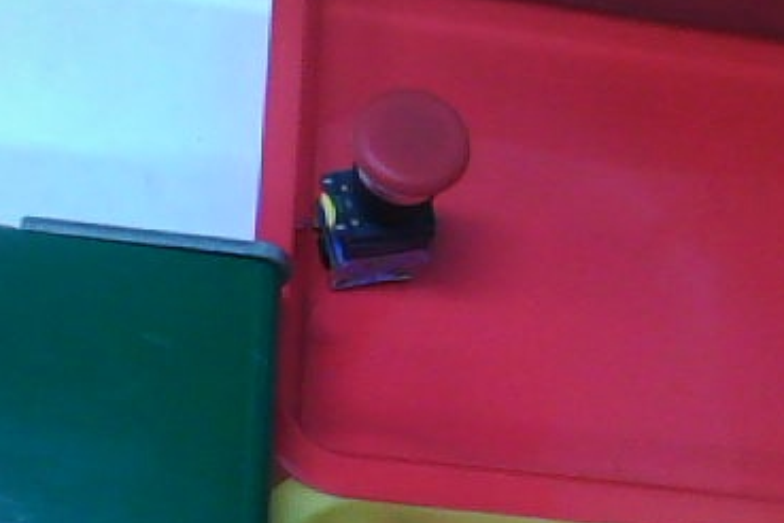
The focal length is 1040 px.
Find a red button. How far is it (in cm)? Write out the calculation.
Location: (411, 143)
Edge pixels: (355, 146), (468, 146)
Apparent size = 468 − 355 = 113 px
Actual size ≈ 3.6 cm
Distance from the camera = focal length × actual size / apparent size = 1040 × 3.6 / 113 = 33.1 cm
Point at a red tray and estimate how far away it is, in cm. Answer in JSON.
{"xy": [672, 324], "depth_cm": 40.0}
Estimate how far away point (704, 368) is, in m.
0.395
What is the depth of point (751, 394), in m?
0.393
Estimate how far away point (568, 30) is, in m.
0.446
